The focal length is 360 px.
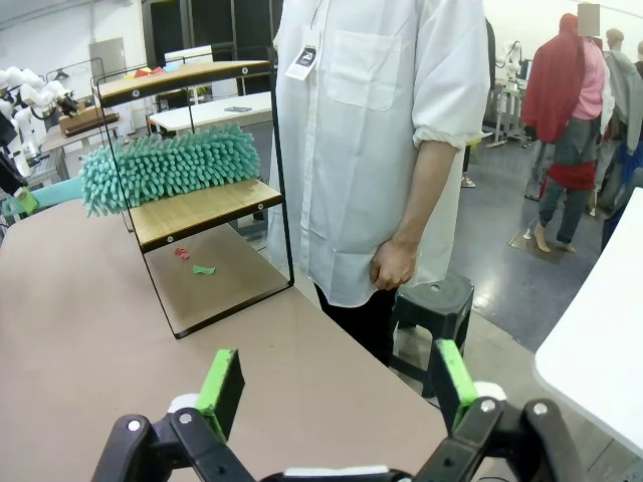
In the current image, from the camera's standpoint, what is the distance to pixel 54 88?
66.92 inches

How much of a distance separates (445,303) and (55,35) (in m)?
6.58

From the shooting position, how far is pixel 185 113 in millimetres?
1956

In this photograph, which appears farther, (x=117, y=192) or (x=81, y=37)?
(x=81, y=37)

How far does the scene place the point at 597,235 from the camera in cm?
215.0

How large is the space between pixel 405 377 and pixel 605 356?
0.93m

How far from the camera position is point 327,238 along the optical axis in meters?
0.75

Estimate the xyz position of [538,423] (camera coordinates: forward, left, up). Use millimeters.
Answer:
(83, -62, -50)

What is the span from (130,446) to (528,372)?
158.2 cm

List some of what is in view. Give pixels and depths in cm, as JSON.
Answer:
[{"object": "red scrap", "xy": [182, 251], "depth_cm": 69.0}, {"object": "person", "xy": [372, 121], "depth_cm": 59.1}]

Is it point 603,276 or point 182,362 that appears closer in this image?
point 182,362

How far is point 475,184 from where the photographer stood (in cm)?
289.9

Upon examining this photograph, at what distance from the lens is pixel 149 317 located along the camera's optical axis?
0.53 metres

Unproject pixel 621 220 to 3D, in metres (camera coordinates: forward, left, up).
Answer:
(0.752, -0.828, 0.082)

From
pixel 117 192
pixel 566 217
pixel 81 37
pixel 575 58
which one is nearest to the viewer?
pixel 117 192

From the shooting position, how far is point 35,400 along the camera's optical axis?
0.37 m

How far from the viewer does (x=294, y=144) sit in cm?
72.5

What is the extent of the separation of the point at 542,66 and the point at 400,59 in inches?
66.86
